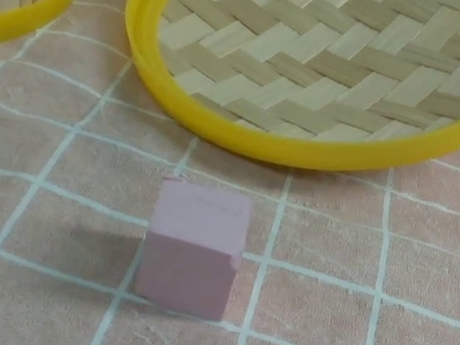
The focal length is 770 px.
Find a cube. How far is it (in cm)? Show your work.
Position in the image: (194, 244)
Opposite edges: (176, 310), (210, 188)
Size in pixels = √((210 − 176)² + (310 − 188)²) = 127 px
Real size ≈ 4.6 cm
Depth = focal length × real size / size in pixels = 770 × 4.6 / 127 = 27.9 cm
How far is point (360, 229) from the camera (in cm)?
34.1
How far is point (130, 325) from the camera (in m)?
0.273
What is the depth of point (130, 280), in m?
0.289
